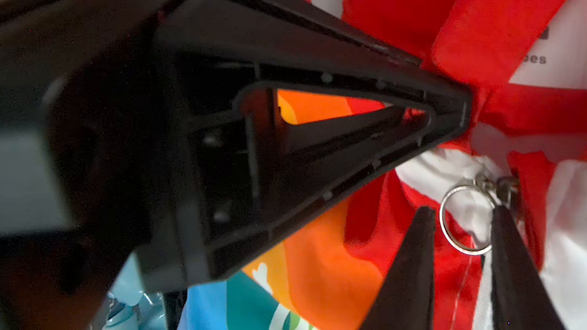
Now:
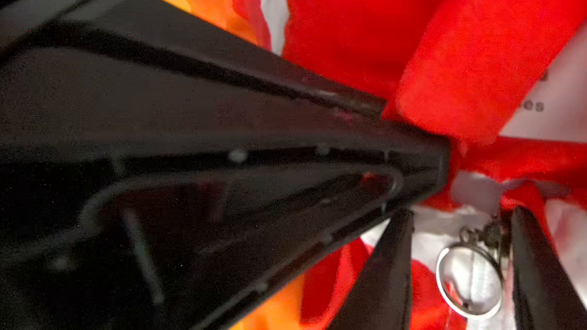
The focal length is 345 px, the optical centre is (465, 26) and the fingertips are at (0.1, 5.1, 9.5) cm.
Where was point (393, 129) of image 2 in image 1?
[430, 76]
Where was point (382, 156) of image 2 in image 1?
[422, 96]
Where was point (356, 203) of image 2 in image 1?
[399, 136]
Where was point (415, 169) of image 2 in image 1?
[444, 112]
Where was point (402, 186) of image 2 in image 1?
[434, 124]
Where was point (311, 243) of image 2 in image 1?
[364, 164]
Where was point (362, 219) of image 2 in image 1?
[403, 150]
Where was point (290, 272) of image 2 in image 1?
[347, 188]
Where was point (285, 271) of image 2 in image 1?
[343, 186]
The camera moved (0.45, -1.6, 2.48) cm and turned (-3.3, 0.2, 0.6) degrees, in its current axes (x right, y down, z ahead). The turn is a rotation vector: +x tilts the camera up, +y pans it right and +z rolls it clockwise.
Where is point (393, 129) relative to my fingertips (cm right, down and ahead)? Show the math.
In image 1: (430, 76)
Lens distortion: small
Corrected for the turn = (430, 76) rotated by (3.3, -0.2, -0.6) degrees = (429, 56)
Shift in y = 56 − 129 = -73 px
Pixels from centre = 56 − 26 = 30 px
Depth = (focal length × move down − pixels from centre × move ahead) ÷ shift = (345 × (-1.6) − 30 × 2.48) ÷ (-73) = (-552 − 74.4) ÷ (-73) = -626.4 ÷ (-73) = 8.6 cm
Right of the camera ≈ -1.8 cm
Down from the camera ≈ 2.4 cm
From the fingertips = (right, down, depth) − fingertips = (-1.8, 2.4, 8.6) − (0.1, 5.1, 9.5) = (-1.9, -2.7, -0.9) cm
Is that point where the fingertips would close? no
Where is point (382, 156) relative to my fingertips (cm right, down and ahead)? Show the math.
In image 1: (422, 96)
Lens distortion: small
Corrected for the turn = (422, 96) rotated by (3.3, -0.2, -0.6) degrees = (422, 76)
Shift in y = 76 − 156 = -80 px
Pixels from centre = 76 − 26 = 50 px
Depth = (focal length × move down − pixels from centre × move ahead) ÷ shift = (345 × (-1.6) − 50 × 2.48) ÷ (-80) = (-552 − 124) ÷ (-80) = -676 ÷ (-80) = 8.4 cm
Right of the camera ≈ -2.0 cm
Down from the camera ≈ 3.0 cm
From the fingertips = (right, down, depth) − fingertips = (-2.0, 3.0, 8.4) − (0.1, 5.1, 9.5) = (-2.1, -2.1, -1.1) cm
Is that point where the fingertips would close? no
